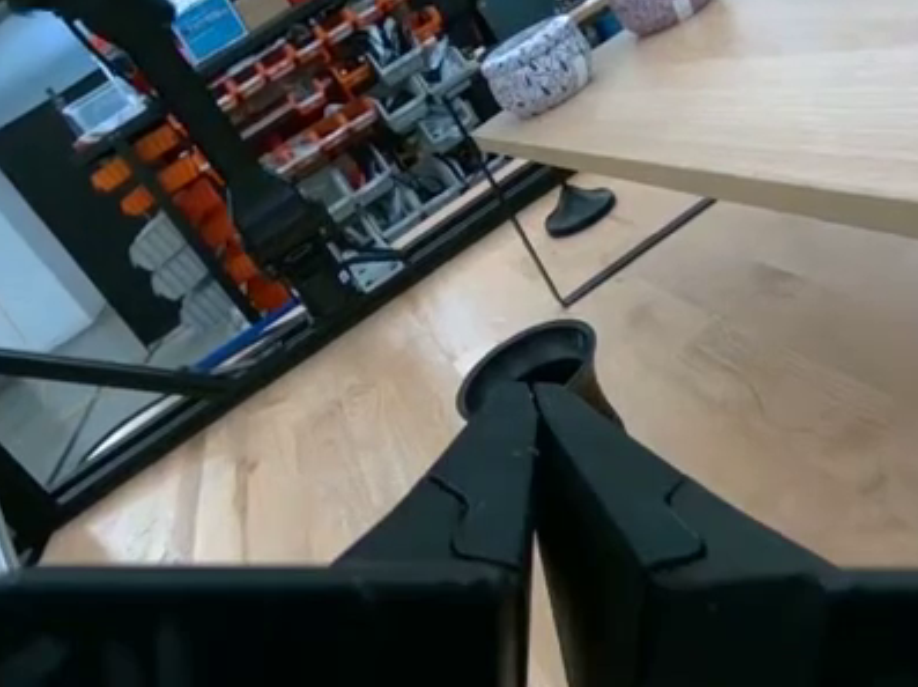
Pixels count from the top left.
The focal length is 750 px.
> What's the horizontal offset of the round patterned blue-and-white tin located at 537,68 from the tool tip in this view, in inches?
1.5 in to the right
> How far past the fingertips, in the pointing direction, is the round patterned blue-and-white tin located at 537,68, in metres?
0.353 m
